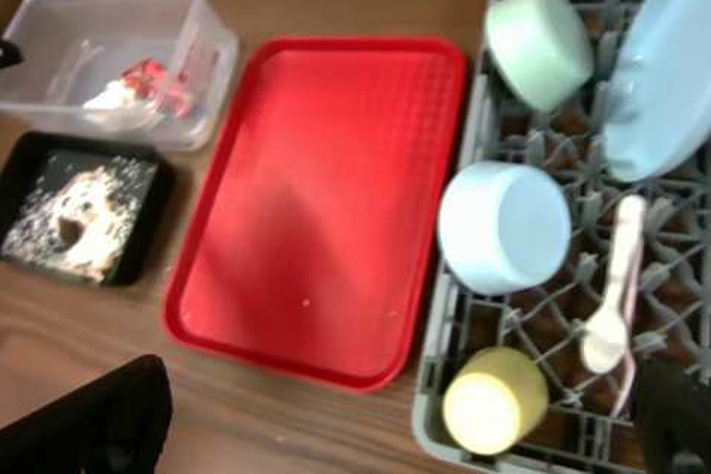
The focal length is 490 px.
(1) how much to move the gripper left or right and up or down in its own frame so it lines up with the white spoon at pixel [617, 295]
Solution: right by 183 millimetres, then down by 170 millimetres
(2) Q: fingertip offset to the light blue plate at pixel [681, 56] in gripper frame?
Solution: right by 232 millimetres, then up by 17 millimetres, then forward by 345 millimetres
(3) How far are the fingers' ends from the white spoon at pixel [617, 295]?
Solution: 368 millimetres
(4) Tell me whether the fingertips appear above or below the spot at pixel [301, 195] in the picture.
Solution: below
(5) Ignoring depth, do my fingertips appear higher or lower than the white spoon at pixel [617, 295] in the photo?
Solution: lower
